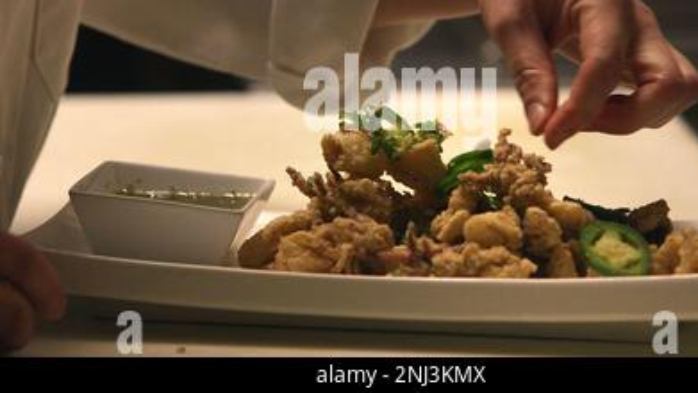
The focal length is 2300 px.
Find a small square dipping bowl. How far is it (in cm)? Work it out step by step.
Position in the image: (163, 215)
Edge pixels: (74, 208), (254, 218)
Span in the image = √((254 - 74)² + (218 - 208)²) = 180 px
Real span ≈ 8.5 cm
Distance = focal length × real span / span in the image = 2300 × 8.5 / 180 = 108.6 cm
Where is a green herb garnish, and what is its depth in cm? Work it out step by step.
Position in the image: (391, 129)
Edge pixels: (341, 120), (443, 140)
Span in the image = √((443 - 341)² + (140 - 120)²) = 104 px
Real span ≈ 4.9 cm
Distance = focal length × real span / span in the image = 2300 × 4.9 / 104 = 108.4 cm
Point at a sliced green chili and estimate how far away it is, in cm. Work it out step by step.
Position in the image: (614, 249)
Edge pixels: (581, 236), (648, 263)
Span in the image = √((648 - 581)² + (263 - 236)²) = 72 px
Real span ≈ 3.3 cm
Distance = focal length × real span / span in the image = 2300 × 3.3 / 72 = 105.4 cm
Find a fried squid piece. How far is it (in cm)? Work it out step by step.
Position in the image: (334, 247)
Edge pixels: (274, 261), (391, 234)
Span in the image = √((391 - 274)² + (261 - 234)²) = 120 px
Real span ≈ 5.5 cm
Distance = focal length × real span / span in the image = 2300 × 5.5 / 120 = 105.4 cm
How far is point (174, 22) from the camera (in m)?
1.34
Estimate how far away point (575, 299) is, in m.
1.01
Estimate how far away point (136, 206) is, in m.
1.09
